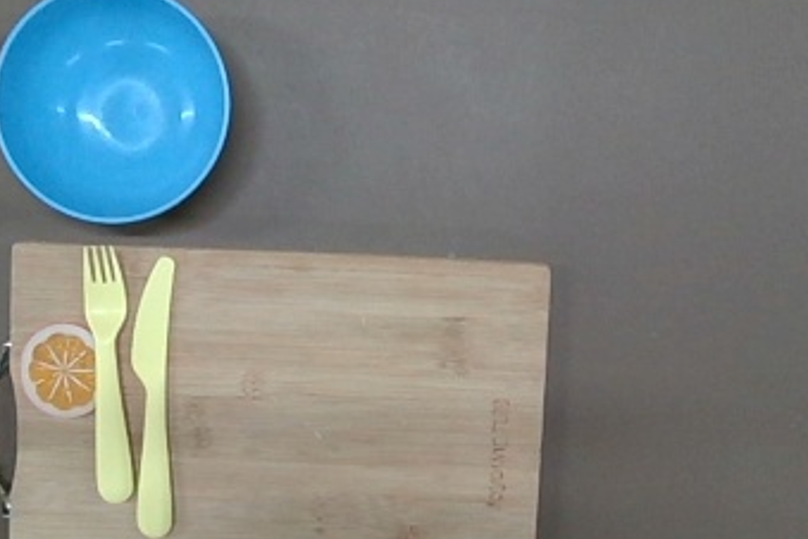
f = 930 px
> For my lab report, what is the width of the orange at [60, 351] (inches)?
The orange at [60, 351] is roughly 1.8 in across.
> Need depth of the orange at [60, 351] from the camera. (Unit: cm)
Seen from the camera, the orange at [60, 351] lies at a depth of 56.4 cm.
